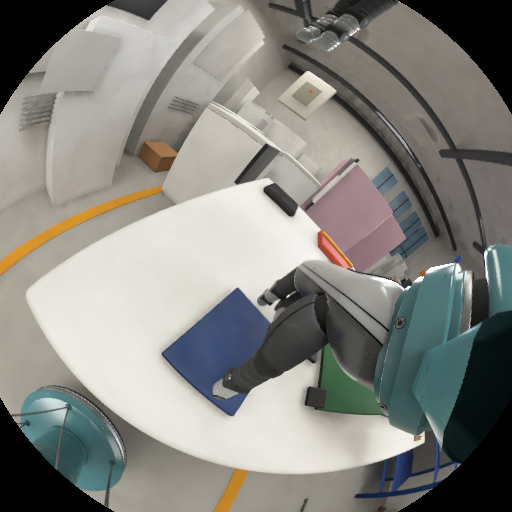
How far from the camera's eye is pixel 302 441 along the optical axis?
128 millimetres

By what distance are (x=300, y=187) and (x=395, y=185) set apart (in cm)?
430.8

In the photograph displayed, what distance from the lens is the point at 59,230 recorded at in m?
0.637

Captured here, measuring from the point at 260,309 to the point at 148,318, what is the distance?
0.488 feet

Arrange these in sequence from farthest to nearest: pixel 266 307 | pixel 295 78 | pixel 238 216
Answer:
1. pixel 295 78
2. pixel 238 216
3. pixel 266 307

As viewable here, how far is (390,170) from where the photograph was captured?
3.762m

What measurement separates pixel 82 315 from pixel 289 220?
0.554 meters

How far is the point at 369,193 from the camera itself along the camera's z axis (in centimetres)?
179.9

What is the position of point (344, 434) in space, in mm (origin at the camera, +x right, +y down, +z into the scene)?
(151, 304, 160)

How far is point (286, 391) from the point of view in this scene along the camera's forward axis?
173mm

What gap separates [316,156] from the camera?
4390 mm

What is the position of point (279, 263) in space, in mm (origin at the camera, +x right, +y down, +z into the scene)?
(47, 15, 347)

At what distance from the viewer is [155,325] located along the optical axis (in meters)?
0.136

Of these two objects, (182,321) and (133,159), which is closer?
(182,321)

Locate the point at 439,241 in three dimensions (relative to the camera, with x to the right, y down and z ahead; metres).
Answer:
(6.331, -0.500, 3.690)

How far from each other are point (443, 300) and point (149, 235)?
245 mm

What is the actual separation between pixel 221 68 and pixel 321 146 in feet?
12.634

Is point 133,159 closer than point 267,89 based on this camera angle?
Yes

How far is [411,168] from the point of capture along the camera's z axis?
10.817 feet

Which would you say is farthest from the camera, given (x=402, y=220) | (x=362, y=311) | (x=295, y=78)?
(x=402, y=220)

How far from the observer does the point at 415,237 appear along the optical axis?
161.57 inches

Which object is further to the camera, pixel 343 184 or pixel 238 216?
pixel 343 184

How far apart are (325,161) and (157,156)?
4541mm
